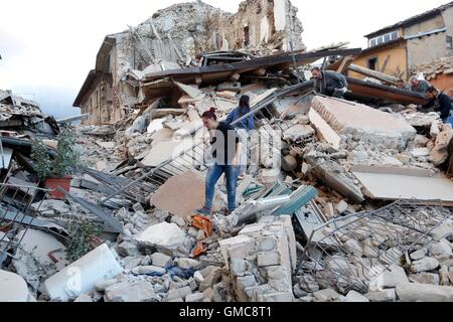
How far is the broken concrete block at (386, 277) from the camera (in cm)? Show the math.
Edge pixels: (368, 286), (404, 271)
True size ≈ 32.3 cm
Size in the image = √((404 - 368)² + (286 - 271)²) = 39 px
Focal length ≈ 380 px
Distance from the camera = focal length · true size / size in the image = 380 · 32.3 / 39 = 314.7 cm
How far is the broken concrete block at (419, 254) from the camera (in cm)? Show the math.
Edge pixels: (410, 257), (427, 251)
True size ≈ 17.2 cm
Size in the image = √((427 - 410)² + (257 - 251)²) = 18 px
Distance from the camera = focal length · true size / size in the image = 380 · 17.2 / 18 = 363.1 cm
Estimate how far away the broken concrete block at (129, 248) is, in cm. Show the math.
Edge pixels: (115, 249), (137, 248)
True size ≈ 22.3 cm
Size in the image = √((137 - 115)² + (249 - 248)²) = 22 px
Distance from the camera = focal length · true size / size in the image = 380 · 22.3 / 22 = 385.2 cm
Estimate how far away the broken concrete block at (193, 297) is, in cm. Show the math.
Edge pixels: (185, 297), (203, 297)
True size ≈ 14.2 cm
Size in the image = 203 - 185 = 18 px
Distance from the camera = focal length · true size / size in the image = 380 · 14.2 / 18 = 299.8 cm
